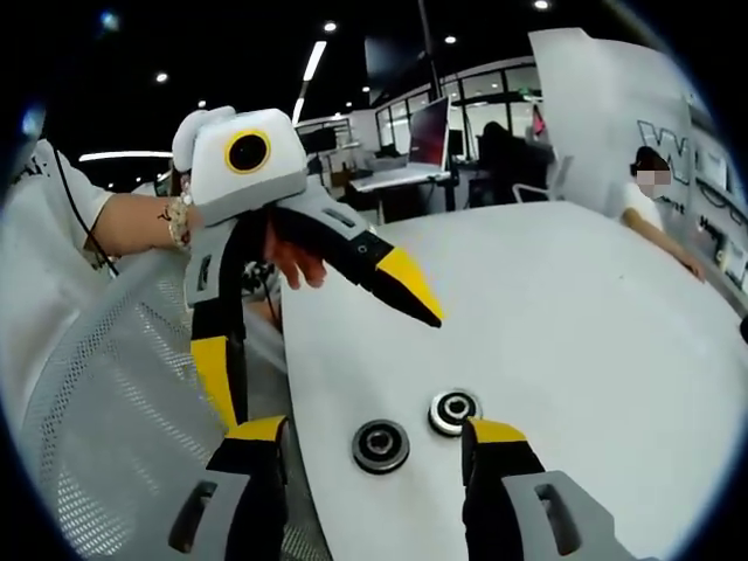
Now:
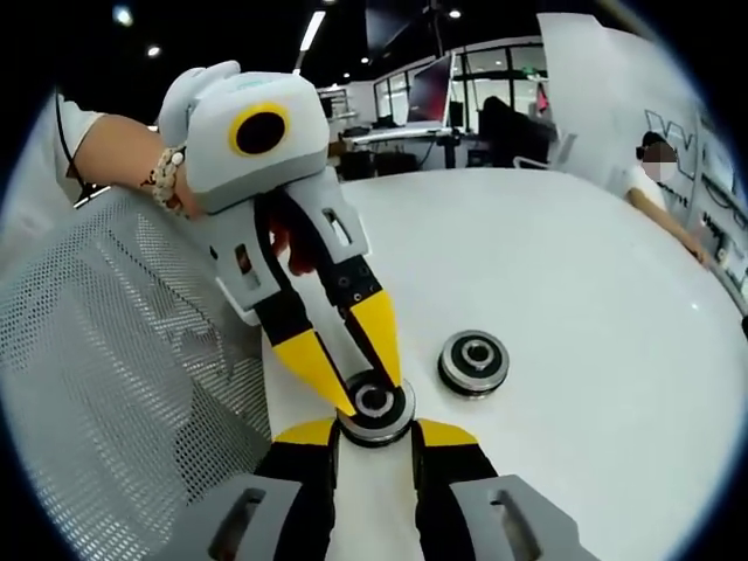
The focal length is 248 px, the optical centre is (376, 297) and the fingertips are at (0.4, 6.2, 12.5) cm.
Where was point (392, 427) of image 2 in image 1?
[393, 459]
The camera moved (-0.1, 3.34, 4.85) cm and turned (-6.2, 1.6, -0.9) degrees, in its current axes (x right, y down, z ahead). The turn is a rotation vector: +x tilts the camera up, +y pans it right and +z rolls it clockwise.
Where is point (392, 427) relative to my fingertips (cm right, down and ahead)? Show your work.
In image 1: (393, 459)
Lens distortion: too large to triangulate
Estimated depth ≈ 10.9 cm
Right of the camera ≈ 0.8 cm
Down from the camera ≈ 6.3 cm
Offset = (right, down, depth) − fingertips = (0.8, 6.3, 10.9) − (0.4, 6.2, 12.5) = (0.4, 0.1, -1.6) cm
Between the fingers? yes
